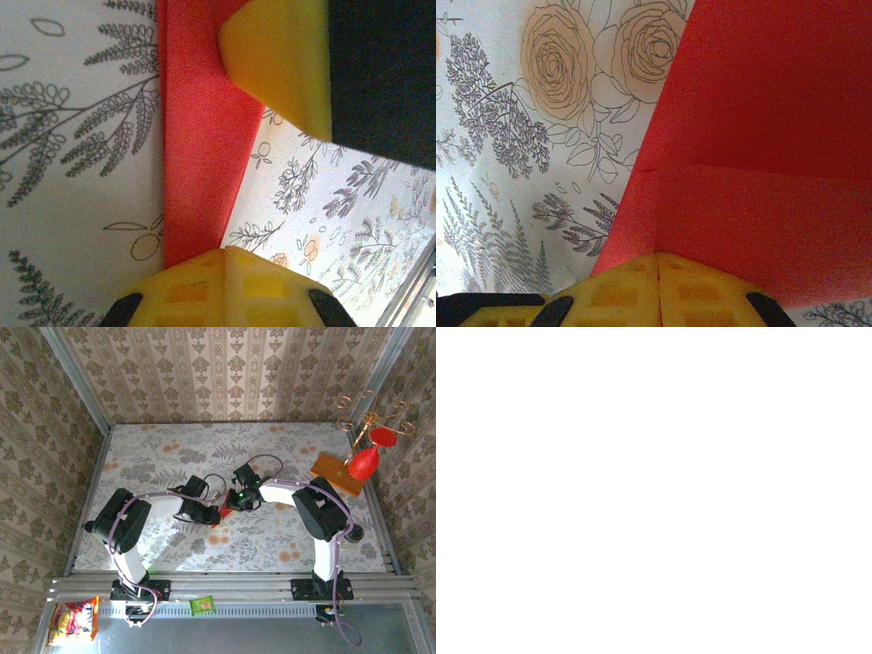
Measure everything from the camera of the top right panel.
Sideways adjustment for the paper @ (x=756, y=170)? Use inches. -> The sideways correction needed to align the end effector with the paper @ (x=756, y=170) is 0.9in to the right.
